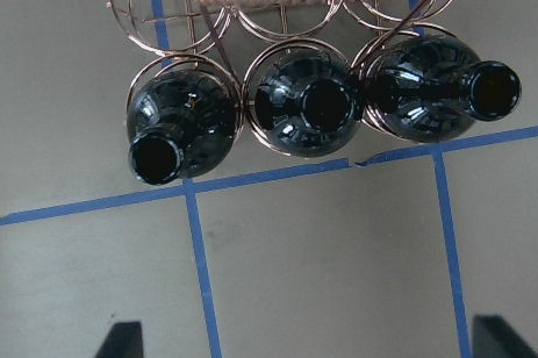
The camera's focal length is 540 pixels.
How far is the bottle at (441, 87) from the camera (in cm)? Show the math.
Actual span: about 6.7 cm
Opposite edges: (440, 34), (443, 139)
Apparent span = sqrt((443 - 440)^2 + (139 - 34)^2) = 105 px
Distance from the camera = focal length * actual span / apparent span = 540 * 6.7 / 105 = 34.5 cm
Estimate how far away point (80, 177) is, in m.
0.514
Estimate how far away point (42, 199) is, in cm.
51.5
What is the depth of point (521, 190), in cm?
51.2
